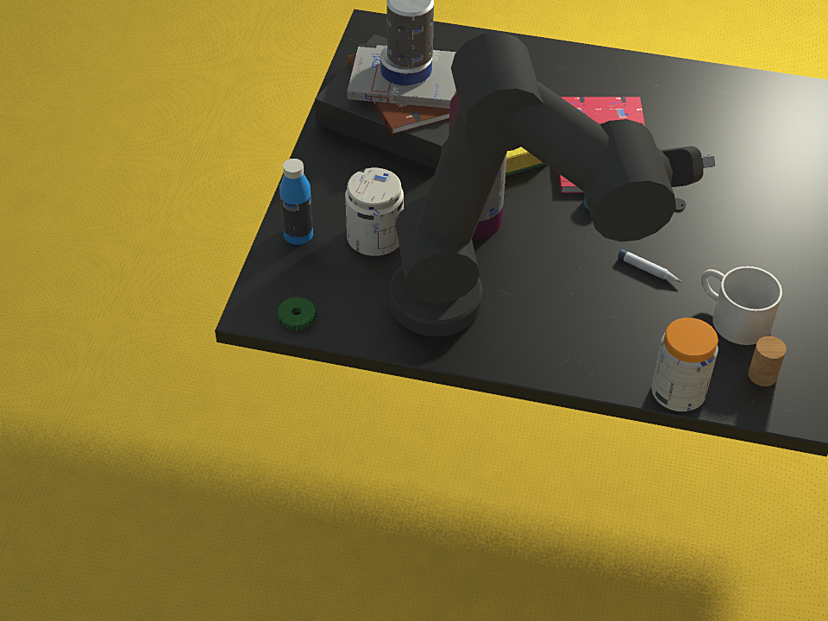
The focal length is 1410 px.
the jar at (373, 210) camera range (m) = 2.08
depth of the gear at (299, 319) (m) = 2.06
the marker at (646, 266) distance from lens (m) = 2.13
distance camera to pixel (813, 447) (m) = 1.94
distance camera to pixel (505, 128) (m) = 1.78
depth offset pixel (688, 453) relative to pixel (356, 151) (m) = 0.47
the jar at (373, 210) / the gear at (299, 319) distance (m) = 0.20
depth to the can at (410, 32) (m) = 2.21
